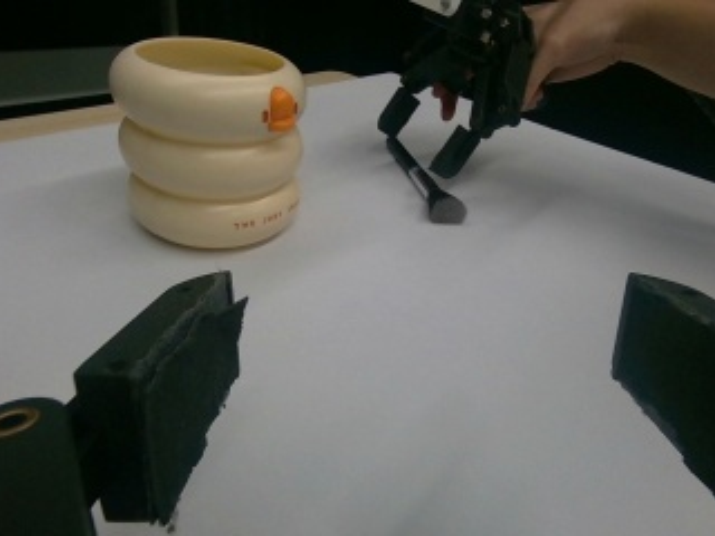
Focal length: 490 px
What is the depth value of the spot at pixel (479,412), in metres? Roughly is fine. I'd estimate 0.22 metres.
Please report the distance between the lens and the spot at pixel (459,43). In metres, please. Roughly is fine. About 0.35 metres from the camera.
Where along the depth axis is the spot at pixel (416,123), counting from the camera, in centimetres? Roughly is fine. The depth is 53 centimetres.
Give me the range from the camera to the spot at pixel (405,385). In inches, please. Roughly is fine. 9 inches from the camera.
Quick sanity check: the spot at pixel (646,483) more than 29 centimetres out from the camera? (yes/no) no
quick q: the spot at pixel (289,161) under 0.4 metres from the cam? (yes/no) yes
